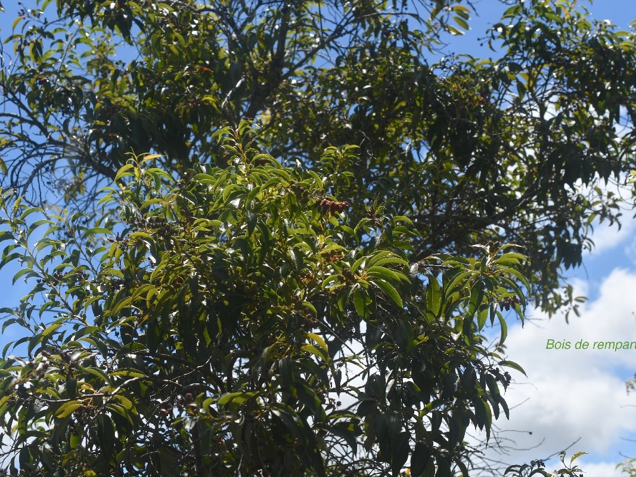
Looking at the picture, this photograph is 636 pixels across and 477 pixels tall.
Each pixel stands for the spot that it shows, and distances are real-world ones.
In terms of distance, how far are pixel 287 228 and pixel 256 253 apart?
194 millimetres

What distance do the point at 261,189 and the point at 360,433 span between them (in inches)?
35.4

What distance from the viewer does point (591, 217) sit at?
5.10 m

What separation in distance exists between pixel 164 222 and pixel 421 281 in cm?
104

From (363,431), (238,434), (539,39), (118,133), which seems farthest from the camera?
(539,39)

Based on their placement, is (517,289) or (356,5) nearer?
(517,289)

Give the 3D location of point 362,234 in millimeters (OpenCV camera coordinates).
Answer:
(220, -22, 3620)

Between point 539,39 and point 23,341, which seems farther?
point 539,39

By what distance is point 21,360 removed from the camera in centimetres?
218

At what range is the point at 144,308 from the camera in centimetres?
265

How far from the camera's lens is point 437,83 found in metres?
4.49

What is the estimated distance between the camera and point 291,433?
2285 mm

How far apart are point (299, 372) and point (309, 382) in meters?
0.20

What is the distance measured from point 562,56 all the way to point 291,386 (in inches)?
146

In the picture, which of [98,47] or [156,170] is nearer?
[156,170]

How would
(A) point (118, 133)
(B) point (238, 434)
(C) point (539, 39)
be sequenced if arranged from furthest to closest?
(C) point (539, 39) > (A) point (118, 133) > (B) point (238, 434)

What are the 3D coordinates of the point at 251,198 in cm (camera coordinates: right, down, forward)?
(-21, -12, 225)

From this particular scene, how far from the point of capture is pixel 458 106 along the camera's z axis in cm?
452

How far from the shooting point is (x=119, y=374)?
2.33m

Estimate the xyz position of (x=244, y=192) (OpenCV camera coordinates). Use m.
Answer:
(-0.24, -0.15, 2.32)

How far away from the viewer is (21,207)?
9.35 feet

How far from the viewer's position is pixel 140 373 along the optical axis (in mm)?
2416

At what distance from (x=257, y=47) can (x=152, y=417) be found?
3.29 m
